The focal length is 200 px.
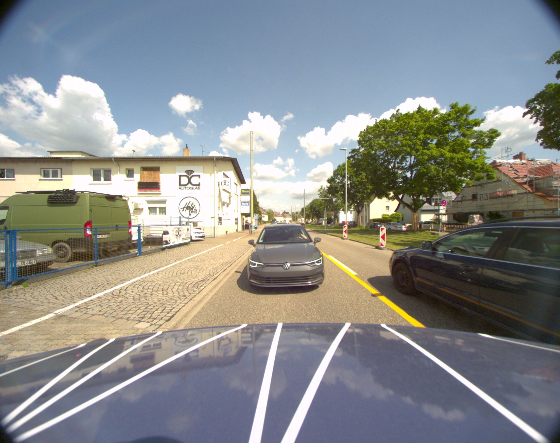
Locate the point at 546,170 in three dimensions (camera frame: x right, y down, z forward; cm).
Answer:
(3213, -609, 2416)

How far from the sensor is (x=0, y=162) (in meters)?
18.4

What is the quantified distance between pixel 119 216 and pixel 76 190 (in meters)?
15.6

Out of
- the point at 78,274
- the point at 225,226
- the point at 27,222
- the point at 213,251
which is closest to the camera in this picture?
the point at 78,274

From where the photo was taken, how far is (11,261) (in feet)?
14.4

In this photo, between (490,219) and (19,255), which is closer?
(19,255)

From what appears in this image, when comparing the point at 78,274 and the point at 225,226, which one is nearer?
the point at 78,274

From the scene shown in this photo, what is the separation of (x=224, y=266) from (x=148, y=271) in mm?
2392

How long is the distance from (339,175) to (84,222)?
125 feet

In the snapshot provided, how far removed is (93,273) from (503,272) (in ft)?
30.5

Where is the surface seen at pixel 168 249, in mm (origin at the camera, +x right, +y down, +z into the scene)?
(-6256, 1574, 11303)

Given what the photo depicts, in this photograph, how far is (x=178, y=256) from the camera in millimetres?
9192

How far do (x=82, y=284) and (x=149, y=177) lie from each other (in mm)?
15497

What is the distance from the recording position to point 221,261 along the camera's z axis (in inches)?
328

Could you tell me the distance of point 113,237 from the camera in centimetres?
812

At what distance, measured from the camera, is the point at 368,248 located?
12.0 metres

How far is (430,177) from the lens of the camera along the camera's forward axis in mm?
19901

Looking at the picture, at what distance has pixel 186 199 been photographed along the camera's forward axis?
18.3 meters

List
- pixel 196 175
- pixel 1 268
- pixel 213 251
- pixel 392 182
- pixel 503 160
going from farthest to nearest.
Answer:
pixel 503 160 → pixel 392 182 → pixel 196 175 → pixel 213 251 → pixel 1 268

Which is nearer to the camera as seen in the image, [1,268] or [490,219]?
[1,268]

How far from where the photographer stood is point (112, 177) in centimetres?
1833

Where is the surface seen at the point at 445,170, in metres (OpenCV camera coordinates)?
(18.16, -5.56, 22.01)

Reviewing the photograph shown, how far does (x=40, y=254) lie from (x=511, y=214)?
4111 centimetres
